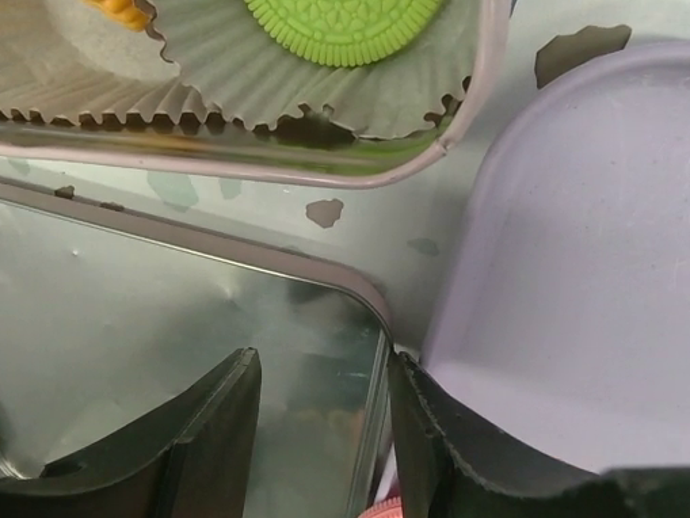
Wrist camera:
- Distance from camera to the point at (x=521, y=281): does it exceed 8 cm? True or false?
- true
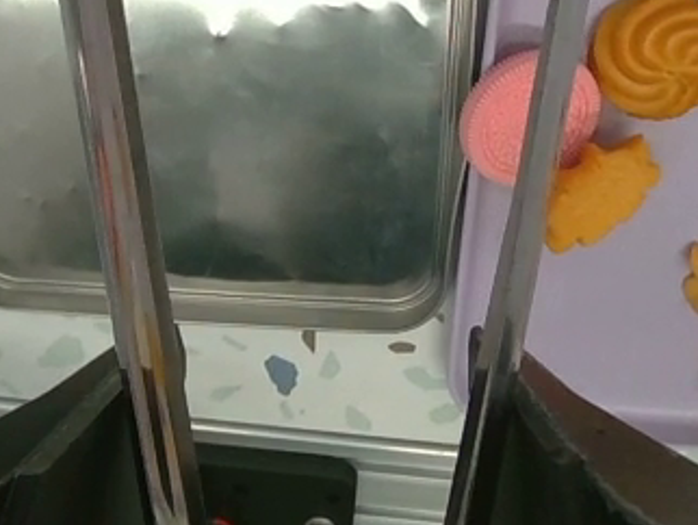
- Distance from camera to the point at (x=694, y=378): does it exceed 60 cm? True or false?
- false
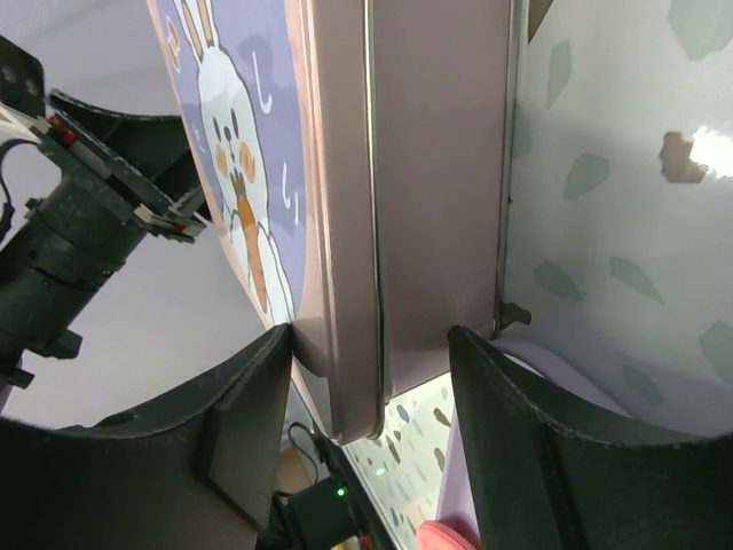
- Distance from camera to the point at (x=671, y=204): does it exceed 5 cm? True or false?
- true
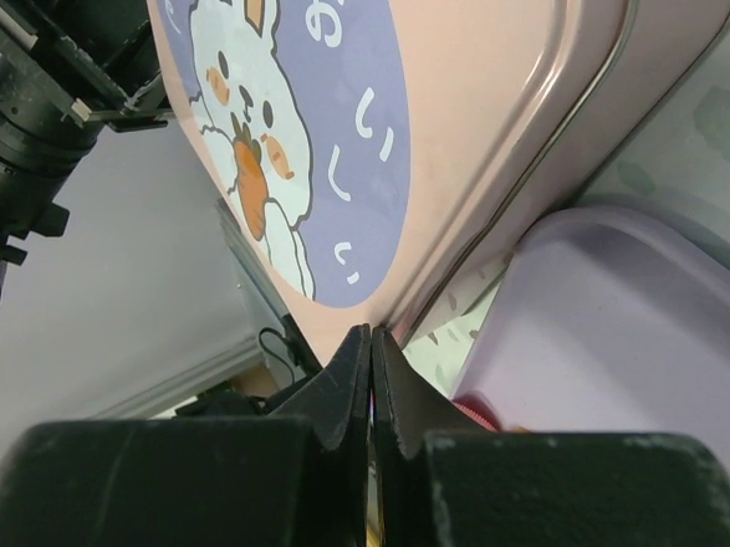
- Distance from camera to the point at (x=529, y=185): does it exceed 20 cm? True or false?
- false
